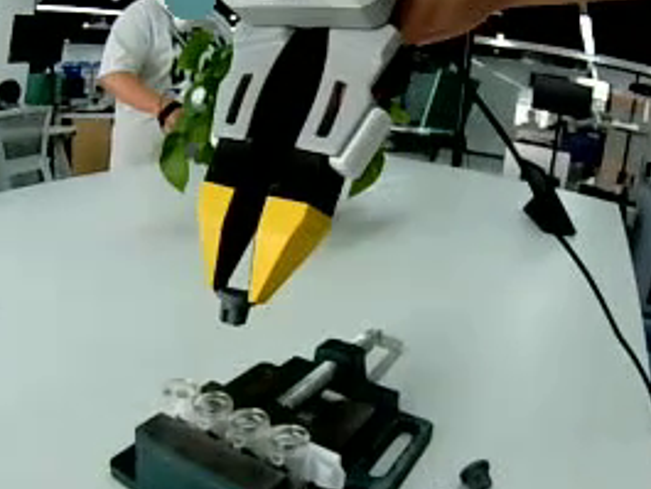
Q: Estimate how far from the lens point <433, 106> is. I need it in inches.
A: ~82.9 inches
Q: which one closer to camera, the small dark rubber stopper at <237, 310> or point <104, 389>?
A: The small dark rubber stopper at <237, 310>
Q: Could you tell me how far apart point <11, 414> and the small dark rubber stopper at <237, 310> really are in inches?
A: ~7.9 inches
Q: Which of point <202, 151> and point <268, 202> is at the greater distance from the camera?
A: Point <202, 151>
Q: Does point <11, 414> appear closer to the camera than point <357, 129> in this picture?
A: No
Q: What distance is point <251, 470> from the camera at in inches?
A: ~8.1 inches
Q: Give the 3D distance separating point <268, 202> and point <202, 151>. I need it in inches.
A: ~20.6 inches
